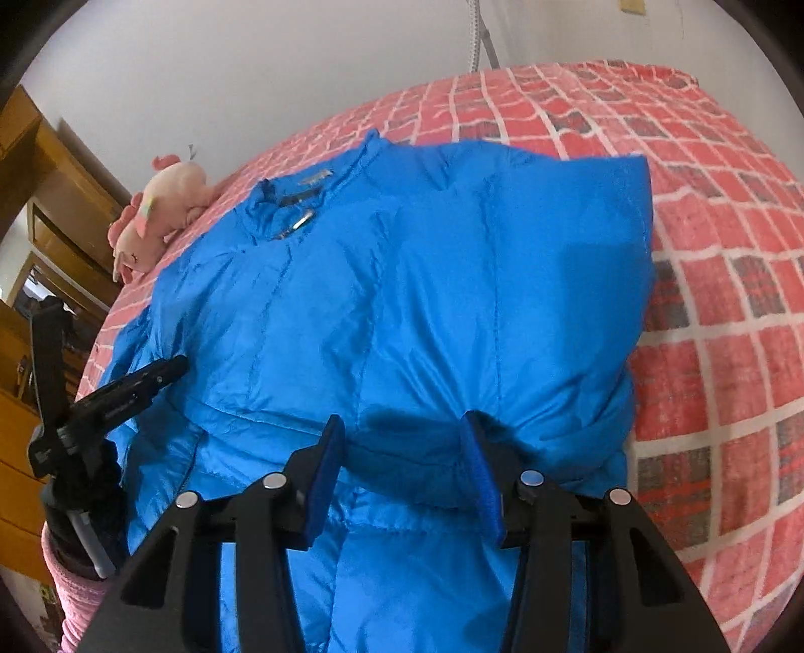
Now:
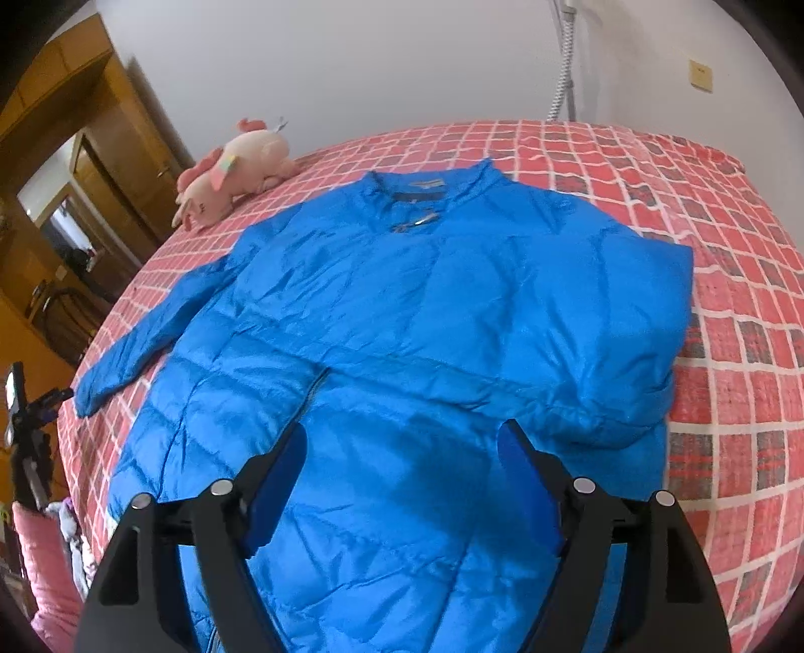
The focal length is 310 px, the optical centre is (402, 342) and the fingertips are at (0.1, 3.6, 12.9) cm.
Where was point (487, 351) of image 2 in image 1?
[339, 393]
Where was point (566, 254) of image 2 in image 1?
[441, 219]
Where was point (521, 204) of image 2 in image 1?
[405, 169]
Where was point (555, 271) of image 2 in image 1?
[426, 248]
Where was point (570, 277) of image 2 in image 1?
[445, 255]
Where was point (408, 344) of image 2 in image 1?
[257, 394]
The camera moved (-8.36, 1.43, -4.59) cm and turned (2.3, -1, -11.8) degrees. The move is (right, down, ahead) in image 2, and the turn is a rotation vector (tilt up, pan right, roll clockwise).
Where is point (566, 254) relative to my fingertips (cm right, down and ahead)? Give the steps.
Same point in image 1: (441, 219)
Lens distortion: too large to triangulate
Depth by eye ≈ 19.9 cm
Right of the camera ≈ 12.1 cm
Down from the camera ≈ -6.5 cm
From the fingertips = (right, down, depth) - fingertips = (12.1, -6.5, 19.9) - (0.1, 3.6, 12.9) = (12.0, -10.1, 7.0) cm
If I closed now, would that point be between the fingertips? no
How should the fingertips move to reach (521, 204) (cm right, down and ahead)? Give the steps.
Same point in image 1: (405, 169)
Lens distortion: too large to triangulate
Depth by eye ≈ 26.2 cm
Right of the camera ≈ 11.6 cm
Down from the camera ≈ -13.4 cm
From the fingertips = (right, down, depth) - fingertips = (11.6, -13.4, 26.2) - (0.1, 3.6, 12.9) = (11.5, -17.0, 13.3) cm
If I closed now, would that point be between the fingertips? no
